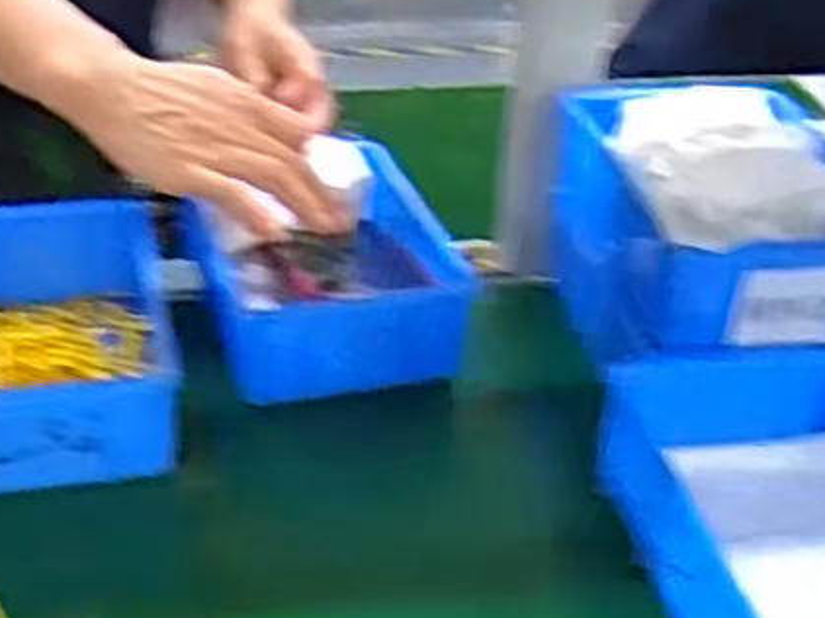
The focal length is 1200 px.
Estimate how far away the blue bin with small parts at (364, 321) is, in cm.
71.3
